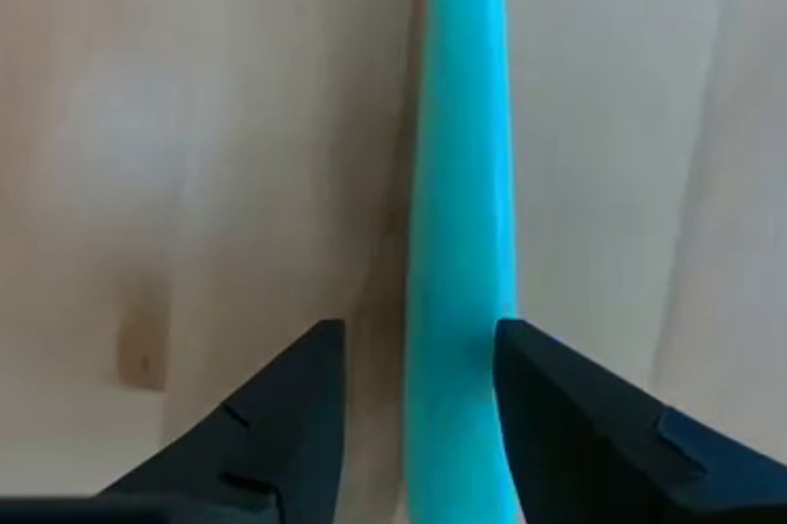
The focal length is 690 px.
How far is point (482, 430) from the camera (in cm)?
11.1
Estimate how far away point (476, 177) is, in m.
0.111
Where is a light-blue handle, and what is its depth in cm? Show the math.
Location: (461, 268)
Edges: (412, 228), (513, 226)
Size in the image = √((513 - 412)² + (228 - 226)²) = 101 px
True size ≈ 1.7 cm
Depth = focal length · true size / size in the image = 690 · 1.7 / 101 = 11.6 cm
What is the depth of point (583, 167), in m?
0.129
